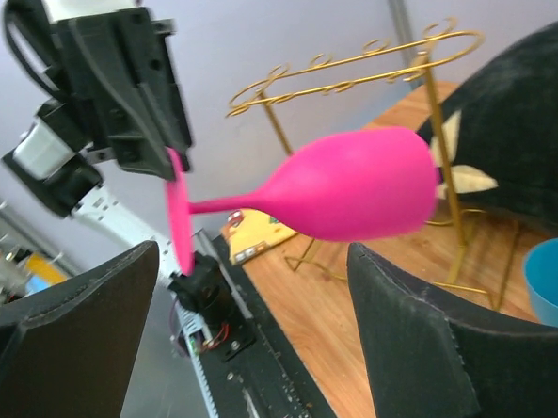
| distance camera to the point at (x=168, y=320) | 76 centimetres. |
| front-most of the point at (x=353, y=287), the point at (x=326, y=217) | The point at (x=353, y=287). |
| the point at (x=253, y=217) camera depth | 87 centimetres. |
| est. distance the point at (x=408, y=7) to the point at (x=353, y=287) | 98 centimetres. |
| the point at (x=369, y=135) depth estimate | 24 centimetres. |
